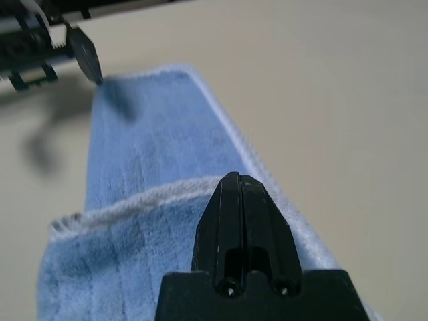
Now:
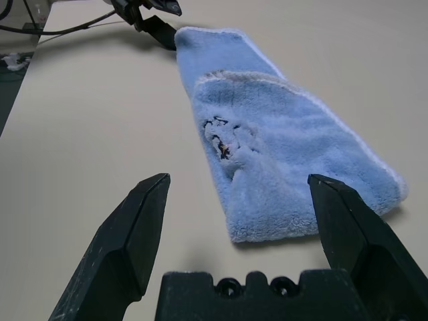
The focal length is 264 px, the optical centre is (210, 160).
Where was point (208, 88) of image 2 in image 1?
moved
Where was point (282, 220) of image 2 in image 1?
out of view
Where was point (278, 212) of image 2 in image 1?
out of view
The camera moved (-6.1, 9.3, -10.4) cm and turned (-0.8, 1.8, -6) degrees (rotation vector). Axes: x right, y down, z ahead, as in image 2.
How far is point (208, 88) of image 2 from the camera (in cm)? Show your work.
Same point in image 1: it moved, so can't triangulate
Depth by eye ≈ 13.3 cm
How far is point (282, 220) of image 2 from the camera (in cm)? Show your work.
Same point in image 1: out of view, so can't triangulate
Depth by eye ≈ 9.5 cm
